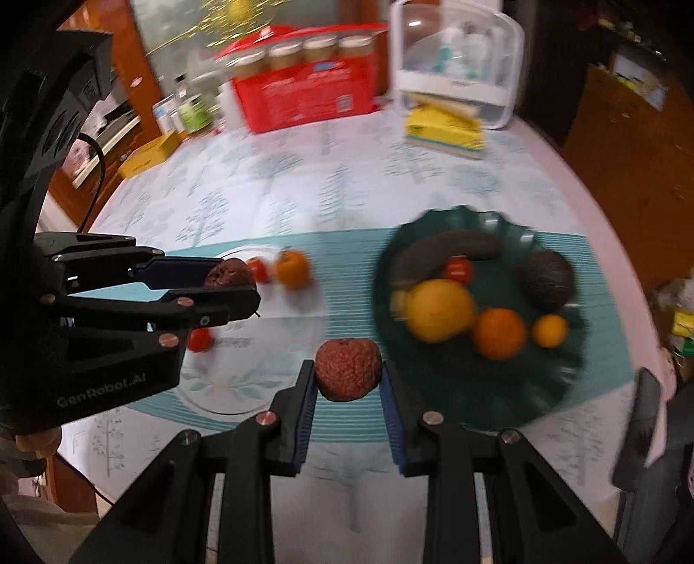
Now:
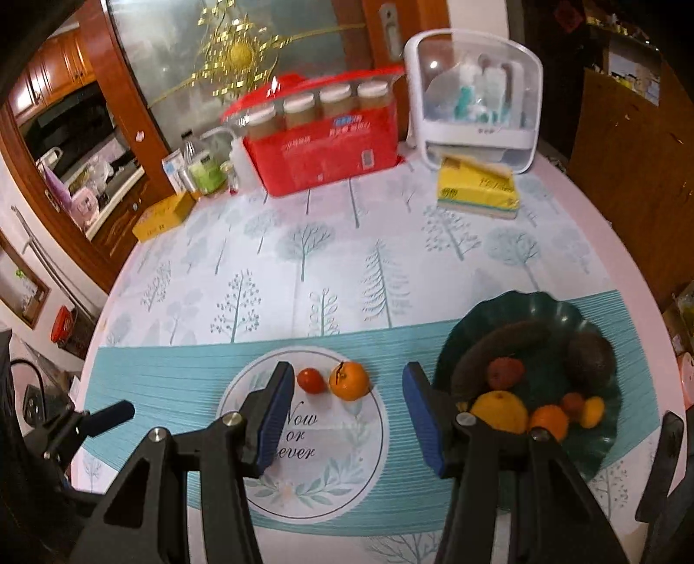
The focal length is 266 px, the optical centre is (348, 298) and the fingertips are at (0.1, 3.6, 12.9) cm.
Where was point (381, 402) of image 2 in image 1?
[323, 293]
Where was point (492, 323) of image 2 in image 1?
[440, 228]
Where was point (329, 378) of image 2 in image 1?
[276, 271]
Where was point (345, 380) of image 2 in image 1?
[287, 262]
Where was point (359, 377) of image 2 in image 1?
[301, 261]
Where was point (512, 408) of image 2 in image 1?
[455, 294]
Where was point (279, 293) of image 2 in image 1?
[243, 204]
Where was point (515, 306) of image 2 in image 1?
[465, 218]
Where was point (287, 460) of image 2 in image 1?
[224, 350]
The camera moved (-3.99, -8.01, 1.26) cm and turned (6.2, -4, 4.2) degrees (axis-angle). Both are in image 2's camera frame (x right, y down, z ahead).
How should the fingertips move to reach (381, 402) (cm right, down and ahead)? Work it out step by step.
Match in image 1: (323, 293)
Lens distortion: too large to triangulate
Estimated depth ≈ 25.3 cm
Right of the camera ≈ 3.4 cm
Down from the camera ≈ 10.6 cm
From the fingertips = (right, down, depth) - fingertips = (3.4, 10.6, 25.3) - (0.1, 3.6, 12.9) = (3.3, 7.0, 12.4) cm
Between the fingers? no
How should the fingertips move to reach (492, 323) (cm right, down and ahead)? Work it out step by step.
Match in image 1: (440, 228)
Lens distortion: too large to triangulate
Estimated depth ≈ 25.9 cm
Right of the camera ≈ 15.8 cm
Down from the camera ≈ 2.8 cm
From the fingertips = (right, down, depth) - fingertips = (15.8, 2.8, 25.9) - (0.1, 3.6, 12.9) = (15.7, -0.8, 13.0) cm
Between the fingers? no
